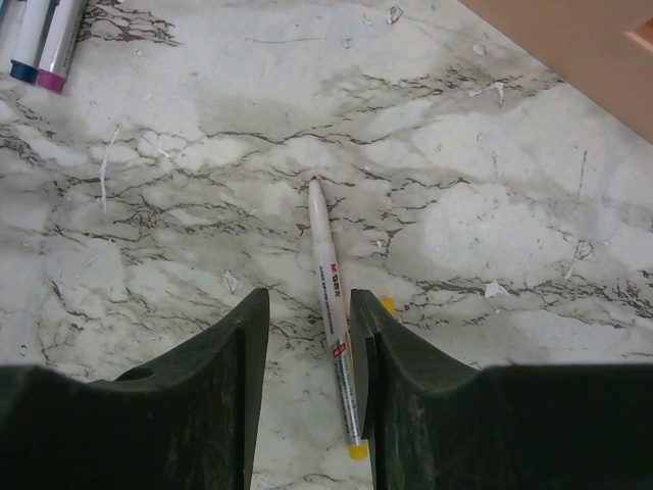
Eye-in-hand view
Need depth of the spot at pixel (269, 231) from the camera. Answer in cm. Digits only.
19.0

depth of the spot at pixel (621, 84)
Answer in cm. Digits only.
15.6

Between the spot at pixel (499, 252) and the spot at pixel (413, 306), how far is it, in cm? Digits only.
4.6

